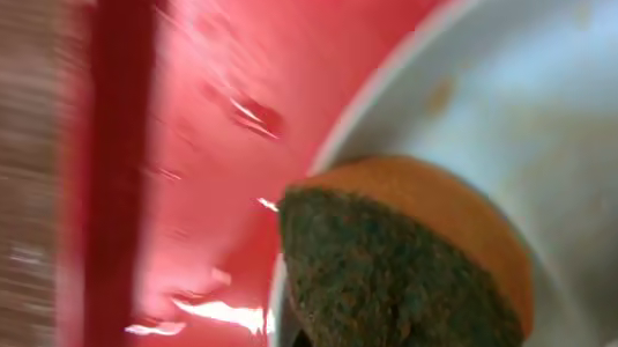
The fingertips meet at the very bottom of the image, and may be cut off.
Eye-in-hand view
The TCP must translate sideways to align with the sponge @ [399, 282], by 1.2 cm to the right.
